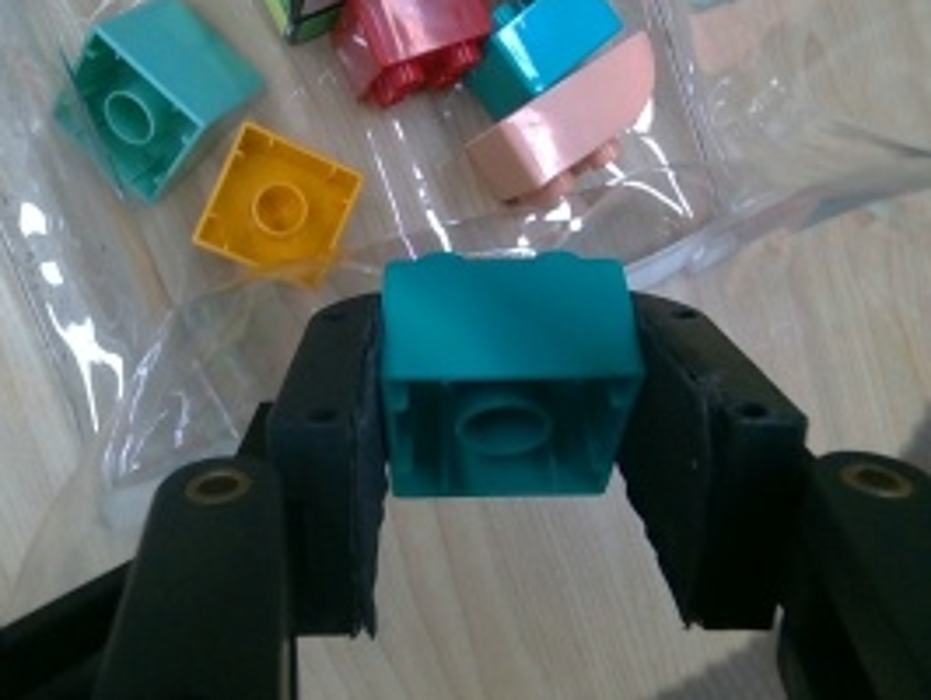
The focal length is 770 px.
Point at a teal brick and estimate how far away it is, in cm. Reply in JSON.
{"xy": [505, 372], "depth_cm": 9.0}
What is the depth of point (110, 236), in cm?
19.5
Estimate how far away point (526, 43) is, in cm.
18.9
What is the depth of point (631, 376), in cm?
9.1
